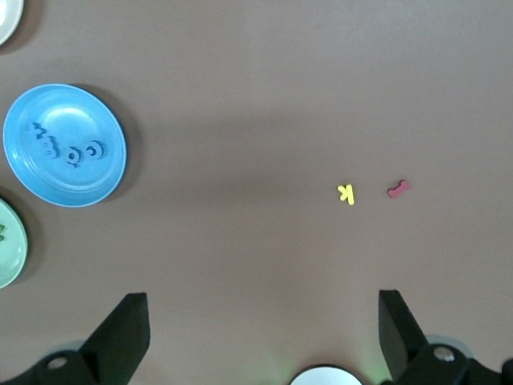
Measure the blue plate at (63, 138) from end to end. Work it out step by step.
Actual size ~ 19.7 cm
Edges: (64, 85), (64, 206)
Size in pixels = 206 - 85 = 121 px
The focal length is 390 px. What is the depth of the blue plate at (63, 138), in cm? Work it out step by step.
Depth = focal length * actual size / size in pixels = 390 * 19.7 / 121 = 63.5 cm
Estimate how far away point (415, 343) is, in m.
0.11
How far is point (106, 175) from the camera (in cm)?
63.1
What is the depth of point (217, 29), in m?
0.58
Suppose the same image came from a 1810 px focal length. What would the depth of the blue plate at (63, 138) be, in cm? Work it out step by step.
Depth = focal length * actual size / size in pixels = 1810 * 19.7 / 121 = 294.7 cm
